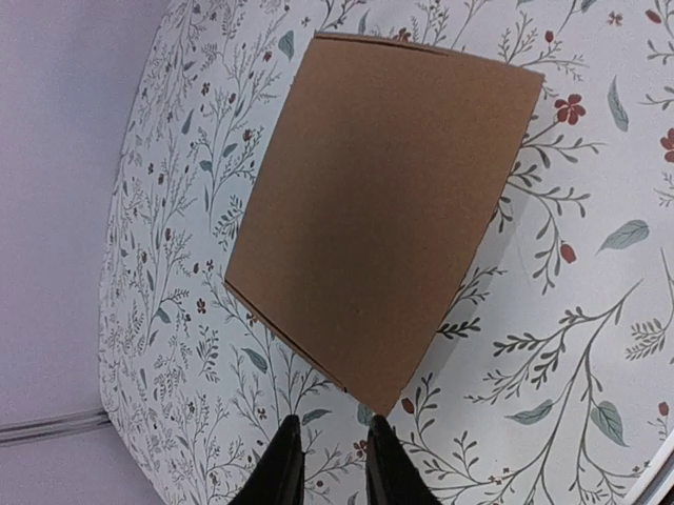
1. How far from the camera would you say the surface at (x=74, y=357) is? Tell me briefly.
53.7 centimetres.
2. Identify whichever of the surface at (x=418, y=275) and the surface at (x=42, y=311) lies farther from the camera. Answer in a sentence.
It's the surface at (x=42, y=311).
3. Find the distance between the surface at (x=581, y=140) and the camera. Answer in a sentence.
The surface at (x=581, y=140) sits about 15.3 centimetres away.
4. Tell me the distance from the viewpoint to the surface at (x=428, y=94). Answer in a sentence.
It's about 17.1 centimetres away.
5. Checking: how far is the surface at (x=521, y=169) from my camera right now? Answer in a sentence.
Its depth is about 17.4 centimetres.
6. distance the surface at (x=521, y=169) and the surface at (x=428, y=94)
Tell me briefly.
Close to 6.5 centimetres.
7. How far is the surface at (x=361, y=135) from where the picture was taken? Tell me briefly.
Roughly 19.6 centimetres from the viewpoint.
